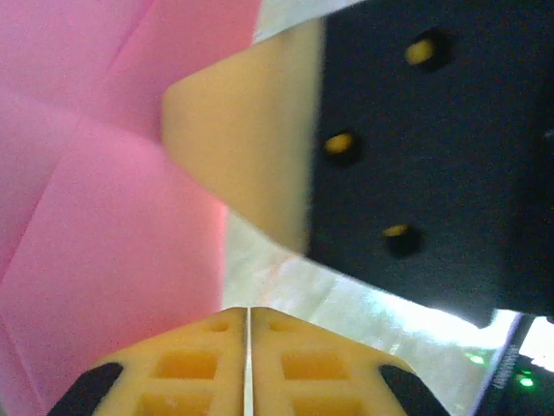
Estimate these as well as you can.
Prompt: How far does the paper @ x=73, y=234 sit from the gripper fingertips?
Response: around 1.8 inches

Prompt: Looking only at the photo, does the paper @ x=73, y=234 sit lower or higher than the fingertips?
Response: higher

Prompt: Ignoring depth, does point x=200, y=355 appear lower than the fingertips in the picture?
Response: yes

